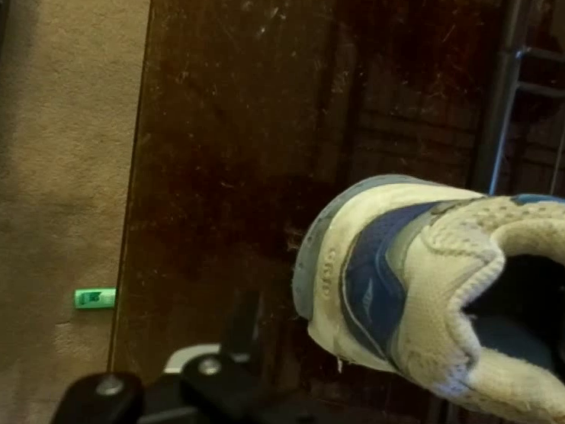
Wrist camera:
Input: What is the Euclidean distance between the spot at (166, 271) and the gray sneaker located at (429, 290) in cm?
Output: 25.8 centimetres
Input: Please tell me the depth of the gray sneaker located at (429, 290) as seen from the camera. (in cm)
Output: 17.5 centimetres
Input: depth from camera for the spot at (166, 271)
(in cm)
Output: 39.8 centimetres
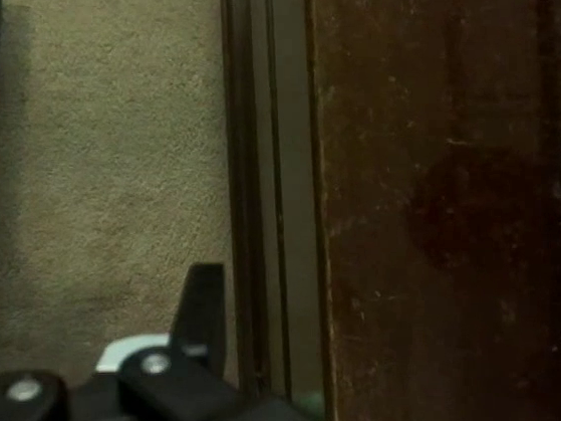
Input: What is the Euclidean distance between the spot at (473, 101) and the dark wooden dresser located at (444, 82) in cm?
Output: 1.6 centimetres
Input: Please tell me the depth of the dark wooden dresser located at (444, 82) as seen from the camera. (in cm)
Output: 33.7 centimetres
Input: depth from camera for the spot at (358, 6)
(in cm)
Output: 33.4 centimetres
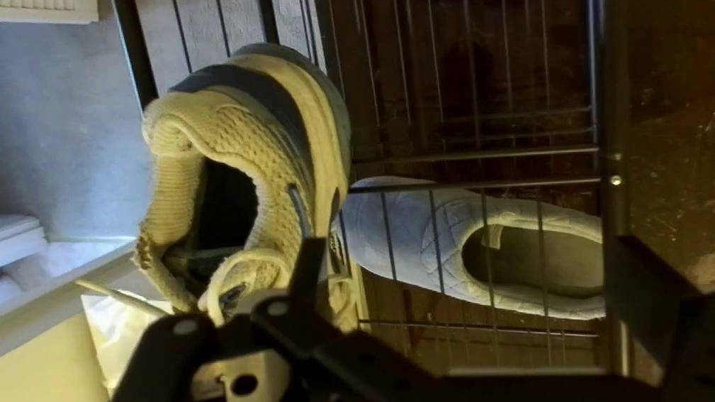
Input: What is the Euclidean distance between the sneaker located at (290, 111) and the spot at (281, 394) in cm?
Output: 17.0 centimetres
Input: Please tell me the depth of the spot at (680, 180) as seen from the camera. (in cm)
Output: 53.0 centimetres
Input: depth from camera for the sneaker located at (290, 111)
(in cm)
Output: 26.2 centimetres
